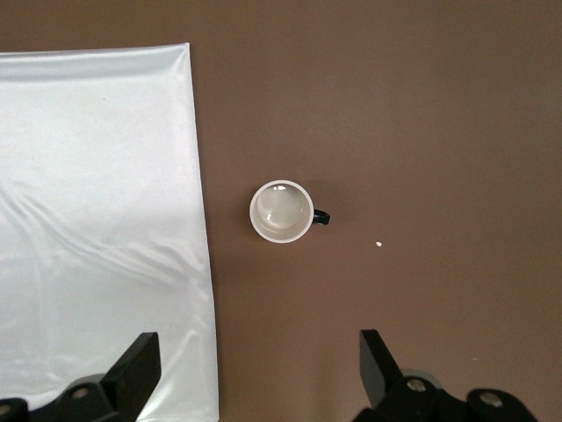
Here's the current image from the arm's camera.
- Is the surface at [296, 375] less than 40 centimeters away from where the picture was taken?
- no
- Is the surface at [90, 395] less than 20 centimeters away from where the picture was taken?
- yes
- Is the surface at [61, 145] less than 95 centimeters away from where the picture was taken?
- yes
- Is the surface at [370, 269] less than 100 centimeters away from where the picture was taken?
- yes
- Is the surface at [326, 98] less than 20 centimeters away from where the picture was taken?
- no
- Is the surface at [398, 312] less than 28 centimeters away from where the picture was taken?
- no
